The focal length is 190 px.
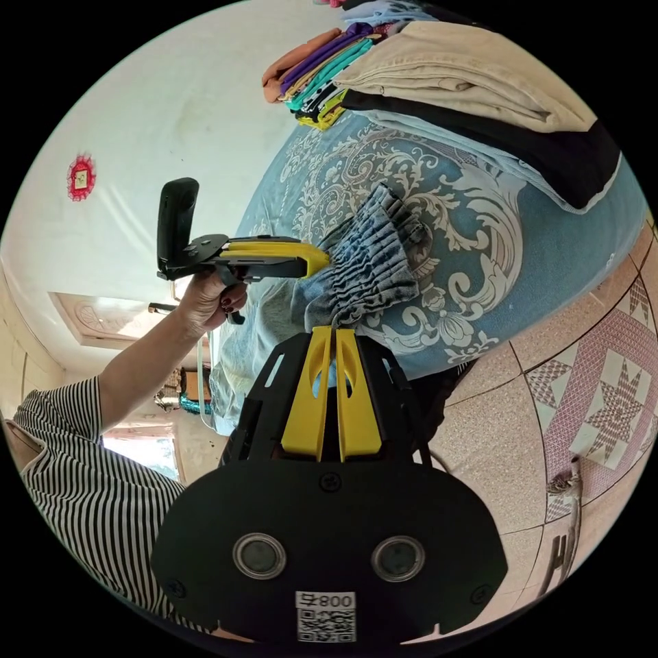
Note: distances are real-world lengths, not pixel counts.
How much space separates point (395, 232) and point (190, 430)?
3561mm

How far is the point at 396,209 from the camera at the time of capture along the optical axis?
16.1cm

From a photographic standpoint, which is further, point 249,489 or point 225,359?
point 225,359

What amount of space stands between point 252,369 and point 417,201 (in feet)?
1.526

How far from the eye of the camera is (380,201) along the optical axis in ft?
0.564

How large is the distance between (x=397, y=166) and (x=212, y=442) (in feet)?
12.032

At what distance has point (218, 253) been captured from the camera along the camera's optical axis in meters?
0.174

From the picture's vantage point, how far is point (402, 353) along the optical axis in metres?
0.176

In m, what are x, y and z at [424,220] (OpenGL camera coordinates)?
(0.090, 0.110, -0.154)

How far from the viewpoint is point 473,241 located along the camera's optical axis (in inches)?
4.70

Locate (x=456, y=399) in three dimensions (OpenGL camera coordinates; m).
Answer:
(0.431, -0.221, -0.557)

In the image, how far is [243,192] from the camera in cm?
74.6

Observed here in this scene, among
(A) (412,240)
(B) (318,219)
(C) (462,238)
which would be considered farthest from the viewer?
(B) (318,219)

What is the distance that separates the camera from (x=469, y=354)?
0.160 metres

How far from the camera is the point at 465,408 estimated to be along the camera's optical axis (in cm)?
52.8

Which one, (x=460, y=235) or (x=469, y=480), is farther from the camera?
(x=469, y=480)

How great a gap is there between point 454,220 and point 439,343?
0.365 ft

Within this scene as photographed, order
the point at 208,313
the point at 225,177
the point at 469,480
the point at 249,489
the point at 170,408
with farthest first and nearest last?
1. the point at 170,408
2. the point at 225,177
3. the point at 469,480
4. the point at 208,313
5. the point at 249,489

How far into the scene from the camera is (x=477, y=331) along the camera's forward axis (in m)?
0.139

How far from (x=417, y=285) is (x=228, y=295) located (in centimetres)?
21.1

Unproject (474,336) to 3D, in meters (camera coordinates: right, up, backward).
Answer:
(0.128, -0.002, -0.143)

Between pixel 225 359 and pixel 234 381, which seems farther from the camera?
pixel 225 359
